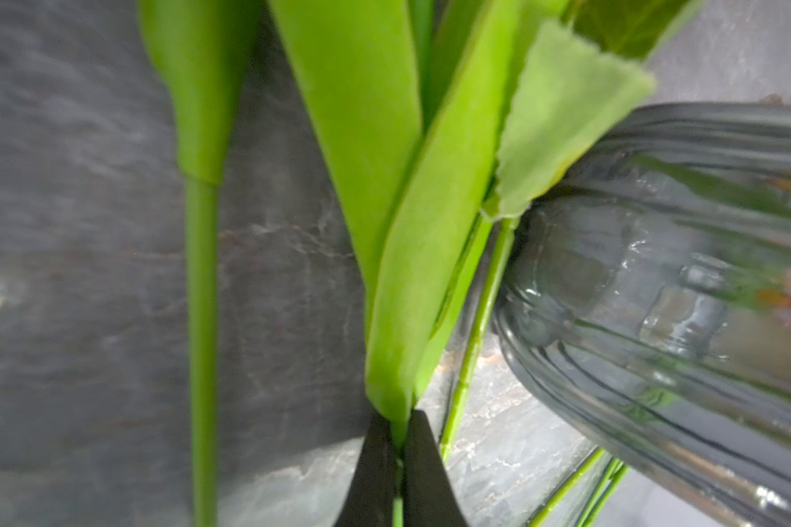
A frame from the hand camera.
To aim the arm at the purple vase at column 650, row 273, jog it 6 centimeters right and 6 centimeters up.
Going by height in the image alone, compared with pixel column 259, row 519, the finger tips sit higher.
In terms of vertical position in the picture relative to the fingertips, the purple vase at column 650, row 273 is further up.
